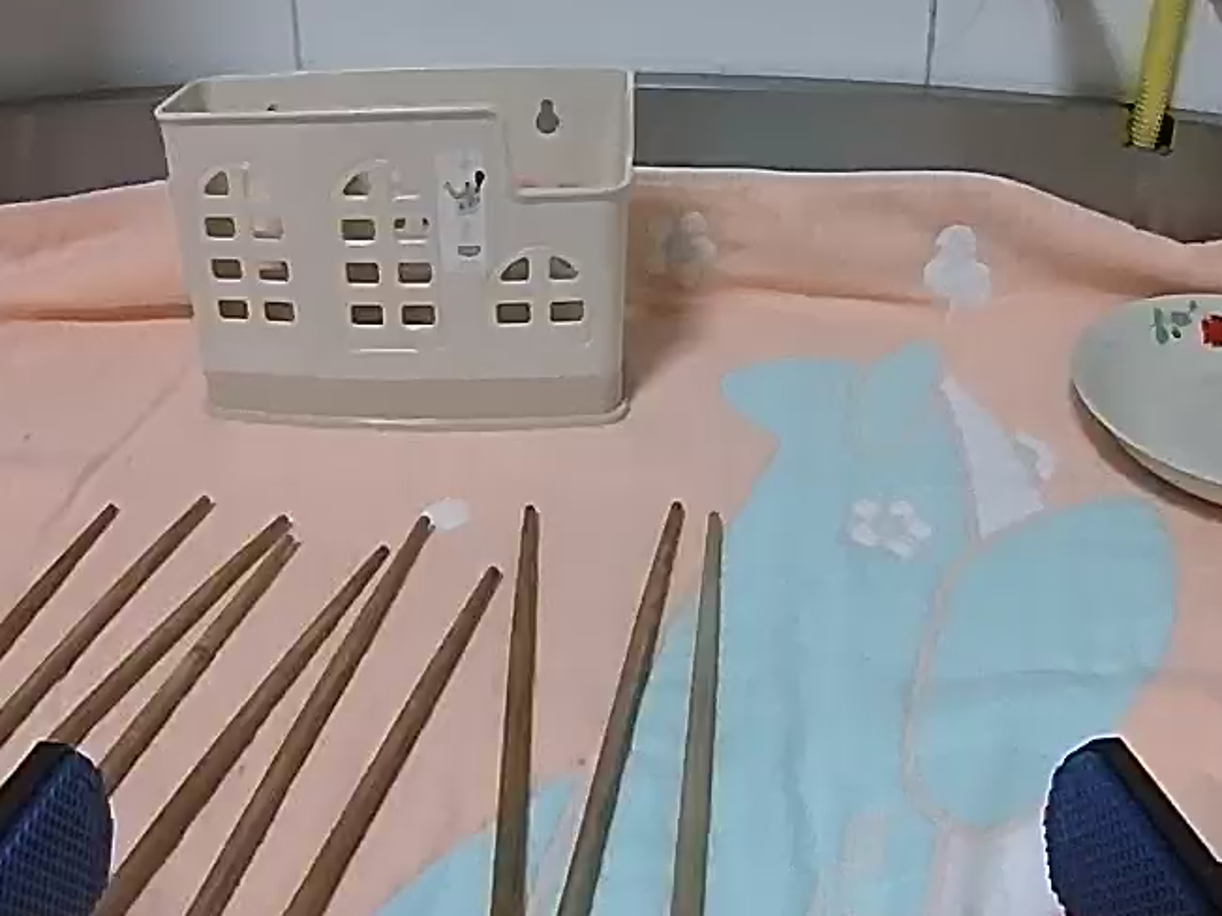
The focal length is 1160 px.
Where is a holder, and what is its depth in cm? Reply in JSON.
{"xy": [413, 261], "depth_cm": 46.3}
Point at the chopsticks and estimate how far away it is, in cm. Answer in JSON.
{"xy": [515, 785], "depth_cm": 32.8}
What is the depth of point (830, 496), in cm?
45.3
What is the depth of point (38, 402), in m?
0.519
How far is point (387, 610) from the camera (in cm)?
39.7
